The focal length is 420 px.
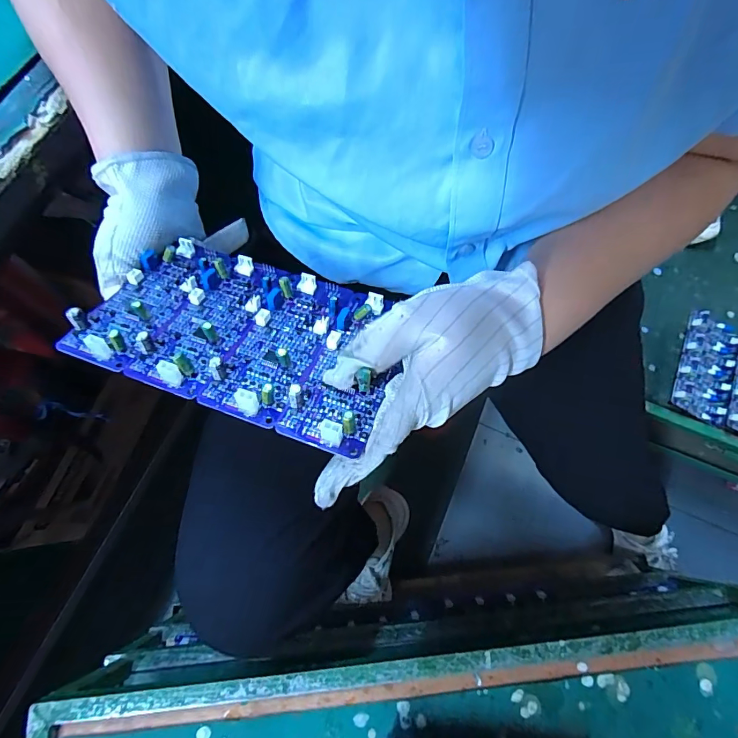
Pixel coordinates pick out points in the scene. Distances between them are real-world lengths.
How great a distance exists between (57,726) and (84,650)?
1.383 ft

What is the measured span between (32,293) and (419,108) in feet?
2.335

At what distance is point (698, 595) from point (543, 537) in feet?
1.248

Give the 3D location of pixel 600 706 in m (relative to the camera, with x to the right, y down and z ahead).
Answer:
(0.246, 0.359, 0.449)

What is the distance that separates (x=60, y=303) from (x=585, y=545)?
1.154m

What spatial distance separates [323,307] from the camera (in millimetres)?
275

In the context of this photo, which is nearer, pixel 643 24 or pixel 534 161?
pixel 643 24

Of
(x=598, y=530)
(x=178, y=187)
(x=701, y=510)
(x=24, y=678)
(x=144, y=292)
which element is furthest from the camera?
(x=701, y=510)

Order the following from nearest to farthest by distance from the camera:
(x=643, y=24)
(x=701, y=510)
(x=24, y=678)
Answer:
(x=643, y=24) < (x=24, y=678) < (x=701, y=510)

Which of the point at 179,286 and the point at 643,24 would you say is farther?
the point at 179,286

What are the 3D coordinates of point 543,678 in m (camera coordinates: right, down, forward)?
(0.186, 0.330, 0.449)

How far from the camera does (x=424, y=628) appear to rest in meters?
0.565

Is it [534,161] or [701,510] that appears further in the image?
[701,510]

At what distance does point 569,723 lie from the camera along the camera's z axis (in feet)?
1.440

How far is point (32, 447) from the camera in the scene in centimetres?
69.0

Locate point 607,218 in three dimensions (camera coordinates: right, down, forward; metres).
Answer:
(0.144, -0.091, 0.255)

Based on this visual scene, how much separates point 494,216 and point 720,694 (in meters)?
0.578

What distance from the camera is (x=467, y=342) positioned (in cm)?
21.6

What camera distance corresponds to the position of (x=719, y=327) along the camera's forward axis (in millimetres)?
813

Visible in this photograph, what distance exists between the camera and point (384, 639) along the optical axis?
559 mm

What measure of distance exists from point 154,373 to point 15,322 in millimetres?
558

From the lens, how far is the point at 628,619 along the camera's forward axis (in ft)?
1.887

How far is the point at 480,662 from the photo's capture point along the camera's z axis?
44.3cm
